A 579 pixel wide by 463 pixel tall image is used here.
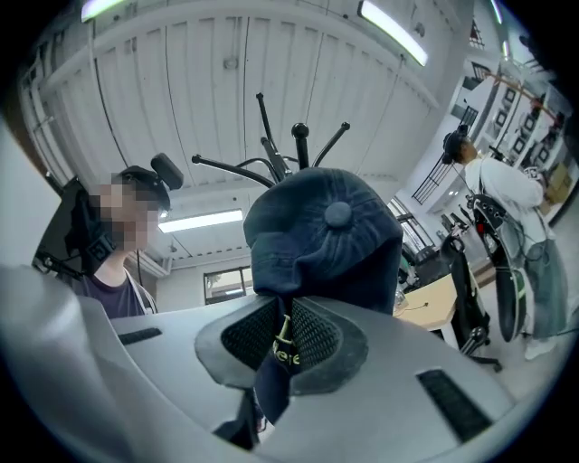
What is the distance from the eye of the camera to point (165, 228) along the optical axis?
150.5 cm

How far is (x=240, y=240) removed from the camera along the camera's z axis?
2.991 m

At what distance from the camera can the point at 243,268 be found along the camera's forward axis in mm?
3387

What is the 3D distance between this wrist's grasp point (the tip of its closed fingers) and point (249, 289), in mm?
3510

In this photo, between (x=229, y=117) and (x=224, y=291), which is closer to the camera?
(x=229, y=117)

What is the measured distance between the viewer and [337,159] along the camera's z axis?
1.962m

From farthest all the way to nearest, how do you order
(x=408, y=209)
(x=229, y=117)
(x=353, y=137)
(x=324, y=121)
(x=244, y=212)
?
(x=408, y=209), (x=244, y=212), (x=353, y=137), (x=324, y=121), (x=229, y=117)

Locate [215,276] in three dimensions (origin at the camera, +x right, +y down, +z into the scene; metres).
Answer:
(-1.799, 1.185, 3.144)

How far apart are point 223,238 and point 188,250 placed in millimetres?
889

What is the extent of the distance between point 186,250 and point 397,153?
4838 mm

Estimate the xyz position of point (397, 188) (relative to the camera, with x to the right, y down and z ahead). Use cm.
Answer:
(278.6, -103.3, 282.0)

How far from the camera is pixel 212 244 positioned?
2755 millimetres

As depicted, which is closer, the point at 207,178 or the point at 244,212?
the point at 207,178

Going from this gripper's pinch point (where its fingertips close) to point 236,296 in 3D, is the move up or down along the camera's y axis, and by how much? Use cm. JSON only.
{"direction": "down", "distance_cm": 157.4}

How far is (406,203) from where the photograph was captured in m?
4.651

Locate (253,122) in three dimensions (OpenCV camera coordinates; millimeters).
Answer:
(-362, -1174, 1254)

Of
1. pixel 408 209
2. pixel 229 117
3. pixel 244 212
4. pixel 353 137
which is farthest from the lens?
pixel 408 209

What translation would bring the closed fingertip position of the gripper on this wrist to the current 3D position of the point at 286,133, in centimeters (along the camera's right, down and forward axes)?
(0.1, -122.0, 135.4)

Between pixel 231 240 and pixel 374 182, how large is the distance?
10.480 feet

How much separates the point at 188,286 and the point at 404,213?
7811 millimetres

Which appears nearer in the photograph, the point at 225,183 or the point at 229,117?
the point at 229,117

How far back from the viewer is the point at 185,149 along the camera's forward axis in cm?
120.8

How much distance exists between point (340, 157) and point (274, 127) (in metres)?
1.152

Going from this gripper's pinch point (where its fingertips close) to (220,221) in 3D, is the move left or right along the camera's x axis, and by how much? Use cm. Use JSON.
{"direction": "left", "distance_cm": 90.8}

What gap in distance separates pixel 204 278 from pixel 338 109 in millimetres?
4186

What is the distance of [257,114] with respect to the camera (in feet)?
3.916

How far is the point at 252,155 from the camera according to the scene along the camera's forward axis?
1.564 m
